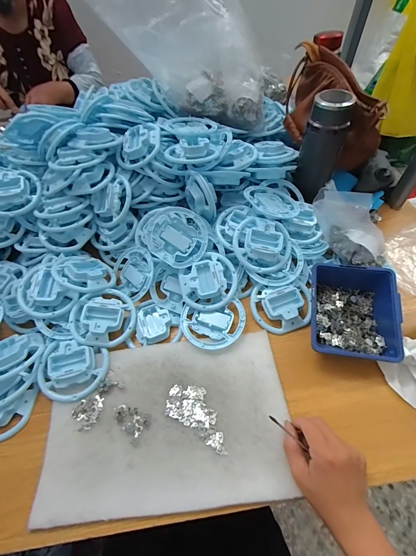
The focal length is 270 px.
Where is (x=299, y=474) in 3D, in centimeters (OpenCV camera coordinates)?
(10.6, 22.9, 31.3)

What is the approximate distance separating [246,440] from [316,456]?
0.287ft

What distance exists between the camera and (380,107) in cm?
44.2

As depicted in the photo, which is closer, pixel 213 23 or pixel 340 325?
pixel 340 325

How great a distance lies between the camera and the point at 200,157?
0.490 m

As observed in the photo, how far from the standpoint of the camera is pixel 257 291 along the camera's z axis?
46.9 centimetres

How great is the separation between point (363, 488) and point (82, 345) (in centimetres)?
40.7

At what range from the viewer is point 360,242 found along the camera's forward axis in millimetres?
419

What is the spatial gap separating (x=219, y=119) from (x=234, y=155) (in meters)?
0.136

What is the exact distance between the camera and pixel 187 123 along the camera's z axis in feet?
1.859

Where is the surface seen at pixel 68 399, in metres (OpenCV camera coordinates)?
(-0.206, 0.179, 0.397)

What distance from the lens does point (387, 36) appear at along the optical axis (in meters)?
1.323

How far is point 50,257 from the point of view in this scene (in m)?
0.501

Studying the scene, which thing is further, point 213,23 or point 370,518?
point 213,23

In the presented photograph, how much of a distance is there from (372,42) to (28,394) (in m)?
2.040

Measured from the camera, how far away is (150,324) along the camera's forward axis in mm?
454

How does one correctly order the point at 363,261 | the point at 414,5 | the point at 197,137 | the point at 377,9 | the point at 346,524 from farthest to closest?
1. the point at 377,9
2. the point at 414,5
3. the point at 197,137
4. the point at 363,261
5. the point at 346,524

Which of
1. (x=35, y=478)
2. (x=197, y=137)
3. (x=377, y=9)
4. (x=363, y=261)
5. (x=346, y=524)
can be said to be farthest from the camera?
(x=377, y=9)

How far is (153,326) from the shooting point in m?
0.452

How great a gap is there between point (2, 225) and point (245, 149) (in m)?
0.490

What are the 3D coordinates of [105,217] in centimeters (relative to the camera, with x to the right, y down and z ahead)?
(-20.4, -12.0, 53.1)

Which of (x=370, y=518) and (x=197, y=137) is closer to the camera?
(x=370, y=518)

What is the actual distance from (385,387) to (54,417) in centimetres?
47.6
